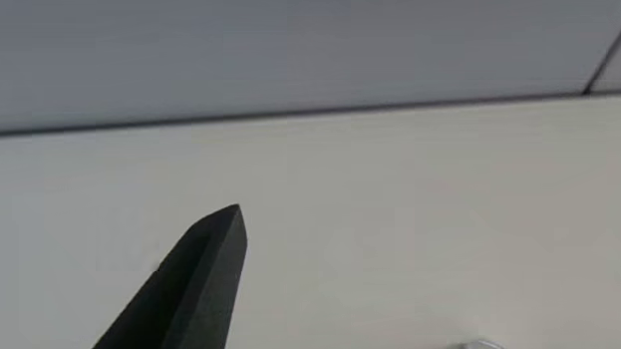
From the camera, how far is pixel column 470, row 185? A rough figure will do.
29 centimeters, roughly.
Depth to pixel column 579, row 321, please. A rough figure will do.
Somewhere near 27 centimeters.
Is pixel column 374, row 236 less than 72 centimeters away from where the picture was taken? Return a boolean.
true
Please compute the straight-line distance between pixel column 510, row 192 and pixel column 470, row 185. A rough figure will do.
approx 2 centimeters
